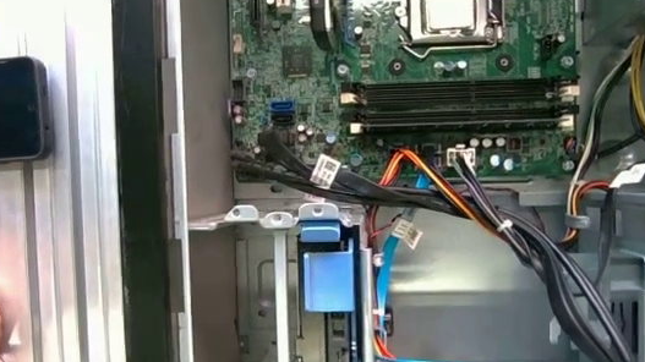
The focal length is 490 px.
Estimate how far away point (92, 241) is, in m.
0.382
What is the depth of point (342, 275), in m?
0.212
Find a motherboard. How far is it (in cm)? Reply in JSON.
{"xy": [395, 26], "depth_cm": 34.3}
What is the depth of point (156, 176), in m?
0.198
